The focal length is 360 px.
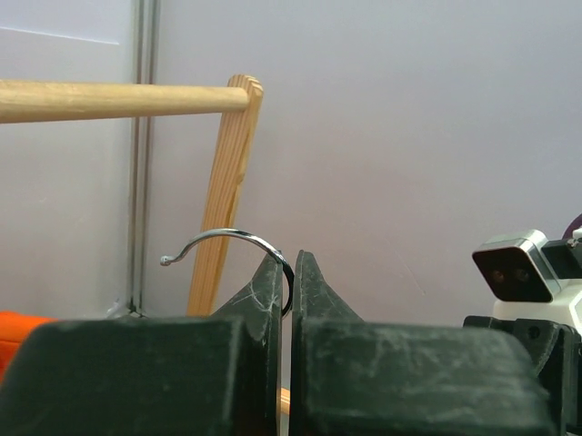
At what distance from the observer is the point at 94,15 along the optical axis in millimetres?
540

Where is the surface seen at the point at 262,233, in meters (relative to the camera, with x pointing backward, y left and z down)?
(-0.682, 0.055, 0.027)

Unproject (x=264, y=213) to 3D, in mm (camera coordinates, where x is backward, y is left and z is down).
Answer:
(-666, 50, -11)

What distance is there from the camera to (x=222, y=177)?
482 millimetres

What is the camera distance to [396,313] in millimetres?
633

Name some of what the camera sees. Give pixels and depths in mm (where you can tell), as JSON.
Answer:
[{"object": "wooden rail", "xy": [109, 98], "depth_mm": 280}, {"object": "wire hook", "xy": [227, 232]}]

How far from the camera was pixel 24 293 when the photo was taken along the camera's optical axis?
59.4 cm

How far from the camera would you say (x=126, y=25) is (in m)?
0.60

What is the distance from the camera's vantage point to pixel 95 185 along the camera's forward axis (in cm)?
65.4

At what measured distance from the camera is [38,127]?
52.1 centimetres

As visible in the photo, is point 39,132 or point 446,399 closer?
point 446,399

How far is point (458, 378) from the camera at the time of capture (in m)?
0.03

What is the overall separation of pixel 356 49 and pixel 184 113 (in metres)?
0.29

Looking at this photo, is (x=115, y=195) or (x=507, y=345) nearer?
(x=507, y=345)

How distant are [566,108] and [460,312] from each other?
33.4 centimetres

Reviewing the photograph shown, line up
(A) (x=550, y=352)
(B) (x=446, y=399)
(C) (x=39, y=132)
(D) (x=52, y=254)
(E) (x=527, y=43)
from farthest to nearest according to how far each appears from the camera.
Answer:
(D) (x=52, y=254), (C) (x=39, y=132), (E) (x=527, y=43), (A) (x=550, y=352), (B) (x=446, y=399)

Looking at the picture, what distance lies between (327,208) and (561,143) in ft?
1.11

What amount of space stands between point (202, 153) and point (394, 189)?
1.173 feet
